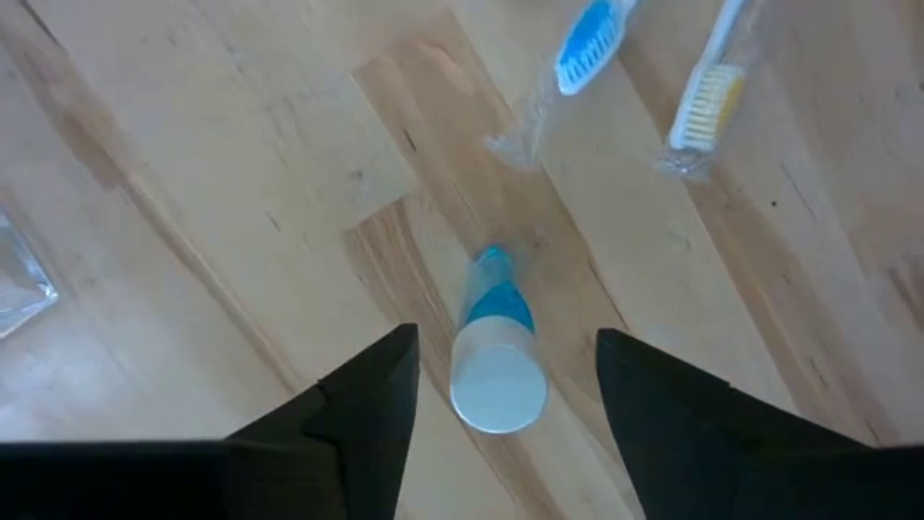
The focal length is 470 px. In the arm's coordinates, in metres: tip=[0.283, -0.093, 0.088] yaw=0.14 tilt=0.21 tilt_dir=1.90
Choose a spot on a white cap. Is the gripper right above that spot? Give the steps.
White cap: pixel (495, 358)
Going straight down, the gripper lands at: (509, 346)
Error right in the image: about -0.003 m
Error up in the image: about -0.002 m
Image right, in the arm's axes = (cos(yaw), sin(yaw)) = (cos(0.14), sin(0.14)) = (0.990, 0.140)
Image up, in the arm's axes = (-sin(yaw), cos(yaw)) = (-0.140, 0.990)
Move = error right * image right + error up * image up = -0.003 * (0.990, 0.140) + (-0.002) * (-0.140, 0.990) = (-0.003, -0.002) m
New position = tip + move = (0.283, -0.093) + (-0.003, -0.002) = (0.280, -0.095) m
Distance to move = sqrt((-0.003)^2 + (-0.002)^2) = 0.004 m
Lined up (within 0.02 m)? 0.004 < 0.02, so yes
